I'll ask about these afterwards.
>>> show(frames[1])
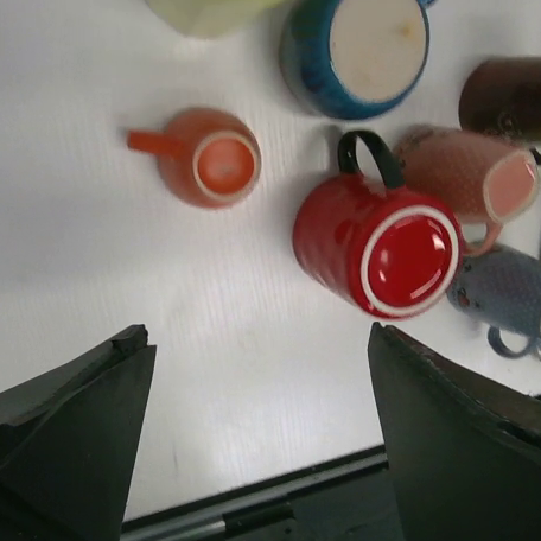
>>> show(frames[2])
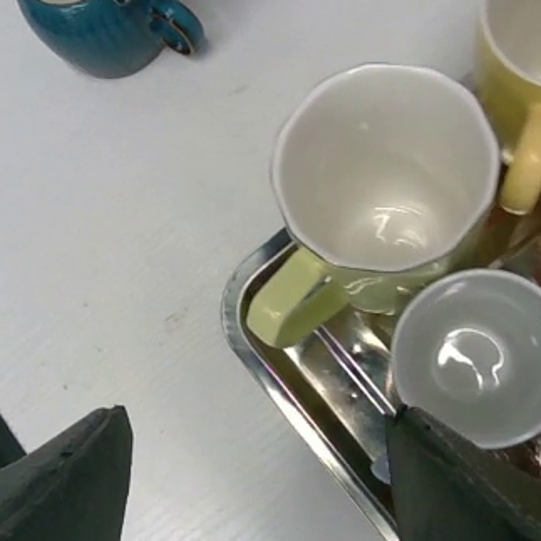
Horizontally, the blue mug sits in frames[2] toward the left.
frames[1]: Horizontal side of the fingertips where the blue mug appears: right
